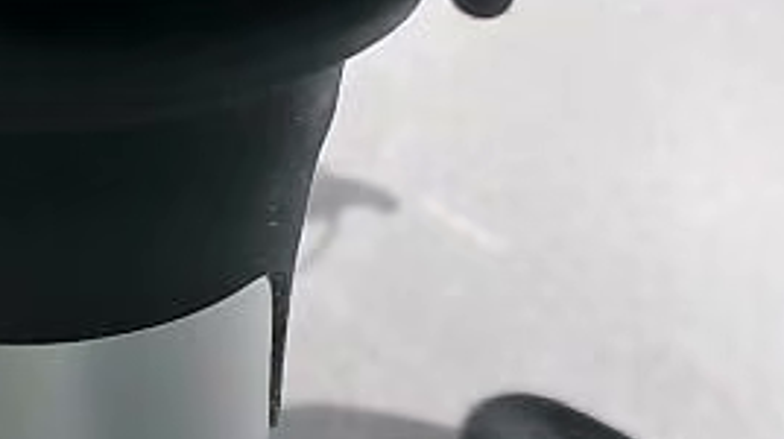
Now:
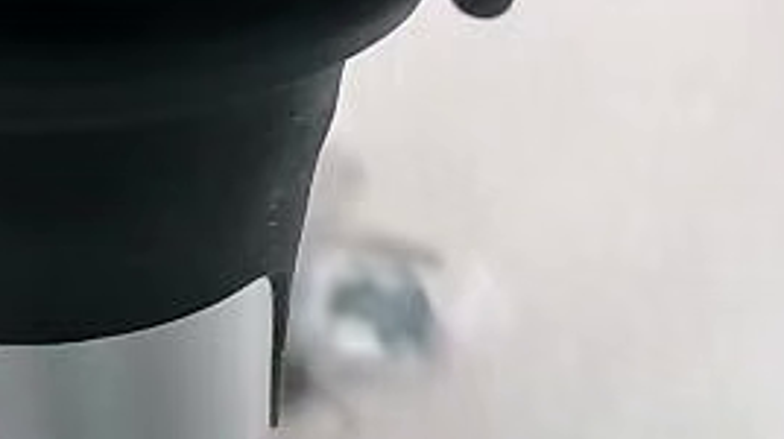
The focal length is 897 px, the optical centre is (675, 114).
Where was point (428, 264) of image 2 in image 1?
hidden
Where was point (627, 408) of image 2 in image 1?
[393, 149]
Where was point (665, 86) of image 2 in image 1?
out of view
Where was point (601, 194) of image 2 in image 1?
out of view
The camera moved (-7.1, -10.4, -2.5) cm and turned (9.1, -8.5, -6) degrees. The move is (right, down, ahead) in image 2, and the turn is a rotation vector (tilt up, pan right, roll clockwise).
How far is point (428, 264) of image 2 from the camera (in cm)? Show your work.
In image 1: hidden, so can't triangulate
Depth by eye ≈ 69.5 cm
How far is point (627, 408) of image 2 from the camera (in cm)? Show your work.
In image 1: (393, 149)
Lens distortion: small
With the camera's turn undone = (393, 149) rotated by (-9.1, 8.5, 6) degrees = (521, 267)
Parallax in y = 267 − 408 = -141 px
Pixels from centre = 267 − 114 = 153 px
Depth = (focal length × move down − pixels from centre × move ahead) ÷ parallax = (897 × (-10.4) − 153 × (-2.5)) ÷ (-141) = (-9328.8 − (-382.5)) ÷ (-141) = -8946.3 ÷ (-141) = 63.4 cm
